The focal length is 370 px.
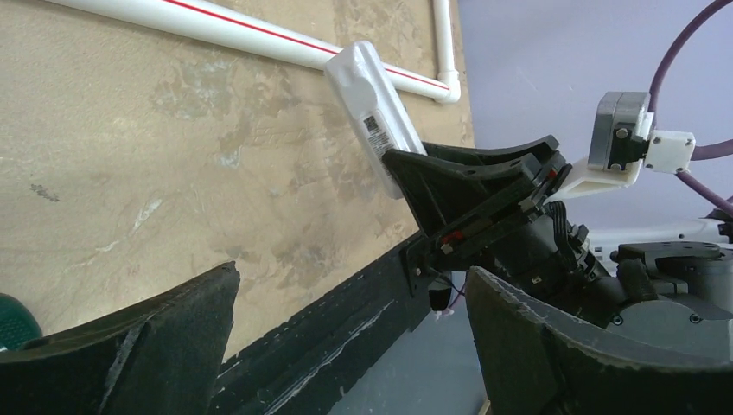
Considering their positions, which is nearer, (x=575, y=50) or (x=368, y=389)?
(x=368, y=389)

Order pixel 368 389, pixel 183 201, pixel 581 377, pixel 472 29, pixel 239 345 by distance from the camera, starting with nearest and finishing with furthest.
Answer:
pixel 581 377, pixel 183 201, pixel 239 345, pixel 368 389, pixel 472 29

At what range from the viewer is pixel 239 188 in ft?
0.927

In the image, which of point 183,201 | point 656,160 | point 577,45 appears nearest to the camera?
point 656,160

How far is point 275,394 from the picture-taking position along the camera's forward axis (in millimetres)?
305

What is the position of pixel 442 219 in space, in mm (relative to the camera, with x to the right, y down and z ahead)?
(55, 7, 288)

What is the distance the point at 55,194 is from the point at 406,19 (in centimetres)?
46.2

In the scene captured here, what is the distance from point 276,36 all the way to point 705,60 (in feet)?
2.133

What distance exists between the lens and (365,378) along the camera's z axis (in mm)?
406

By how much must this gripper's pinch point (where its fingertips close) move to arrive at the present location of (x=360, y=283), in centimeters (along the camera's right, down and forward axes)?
(-0.5, 5.5, 26.0)

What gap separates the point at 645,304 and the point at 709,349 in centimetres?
3.4

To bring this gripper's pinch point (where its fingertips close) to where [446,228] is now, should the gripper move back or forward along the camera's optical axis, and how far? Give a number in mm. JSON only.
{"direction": "forward", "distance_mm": 131}

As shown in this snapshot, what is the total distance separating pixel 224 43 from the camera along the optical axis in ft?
0.857

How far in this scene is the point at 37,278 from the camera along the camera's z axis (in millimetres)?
183

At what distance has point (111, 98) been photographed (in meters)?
0.212

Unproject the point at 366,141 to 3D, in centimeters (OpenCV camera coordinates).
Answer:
(-0.4, -5.7, 30.6)

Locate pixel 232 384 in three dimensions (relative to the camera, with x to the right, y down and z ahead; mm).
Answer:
(-104, 128, 273)

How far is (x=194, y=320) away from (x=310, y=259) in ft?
0.777

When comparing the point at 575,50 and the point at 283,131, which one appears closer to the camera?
the point at 283,131

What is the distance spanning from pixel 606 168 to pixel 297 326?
26.5cm

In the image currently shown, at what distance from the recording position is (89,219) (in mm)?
201

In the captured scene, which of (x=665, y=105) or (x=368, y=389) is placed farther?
(x=665, y=105)

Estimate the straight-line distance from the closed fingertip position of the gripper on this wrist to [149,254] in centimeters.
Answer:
15.1

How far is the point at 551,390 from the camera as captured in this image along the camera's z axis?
0.078 metres

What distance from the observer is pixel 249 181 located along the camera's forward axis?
0.951 feet

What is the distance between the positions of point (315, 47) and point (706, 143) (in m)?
0.636

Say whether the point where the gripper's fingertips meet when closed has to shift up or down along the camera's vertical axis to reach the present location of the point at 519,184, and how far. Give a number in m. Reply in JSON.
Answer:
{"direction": "up", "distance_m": 0.040}
